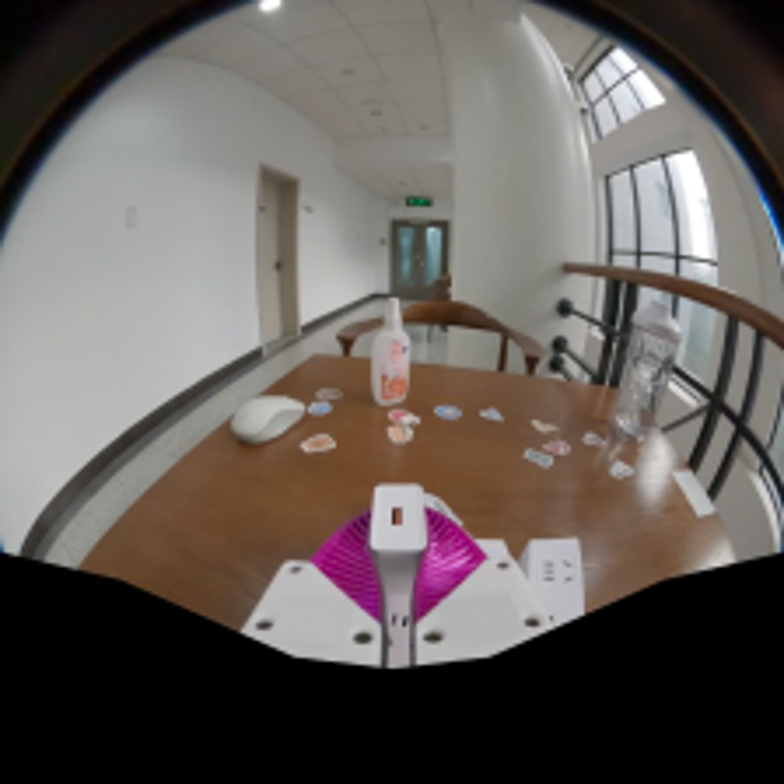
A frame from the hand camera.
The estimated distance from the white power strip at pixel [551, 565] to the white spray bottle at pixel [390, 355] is 12.6 inches.
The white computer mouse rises 1.5 inches from the tabletop.
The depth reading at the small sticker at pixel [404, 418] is 16.4 inches.
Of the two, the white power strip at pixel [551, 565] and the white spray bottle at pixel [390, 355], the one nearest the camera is the white power strip.
